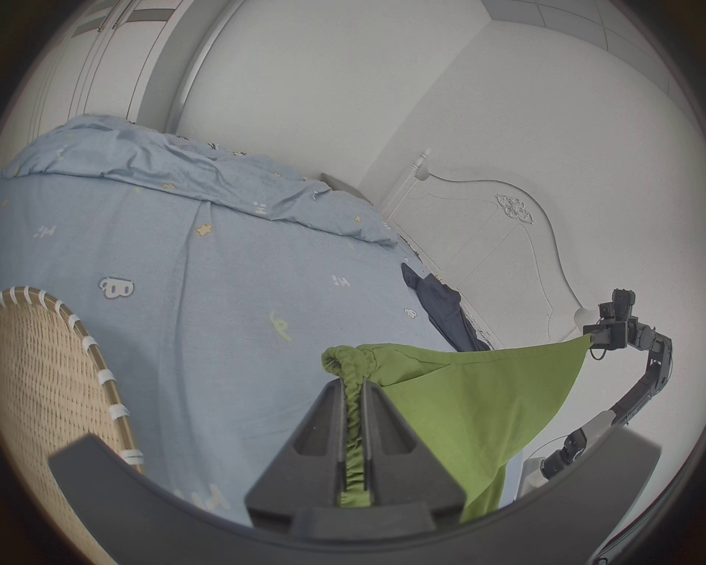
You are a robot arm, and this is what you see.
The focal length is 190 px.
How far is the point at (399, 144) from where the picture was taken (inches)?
52.7 in
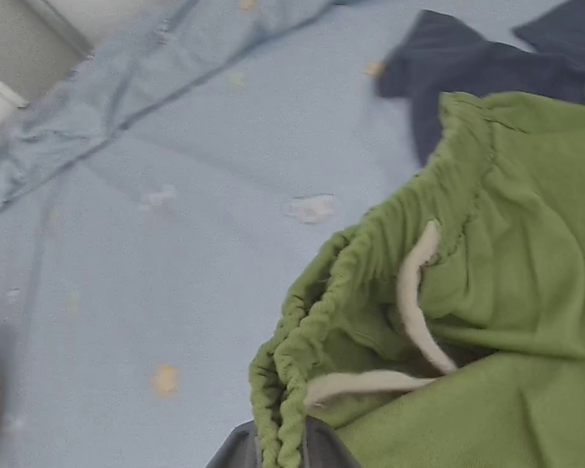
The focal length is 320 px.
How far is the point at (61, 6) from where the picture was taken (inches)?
43.7 in
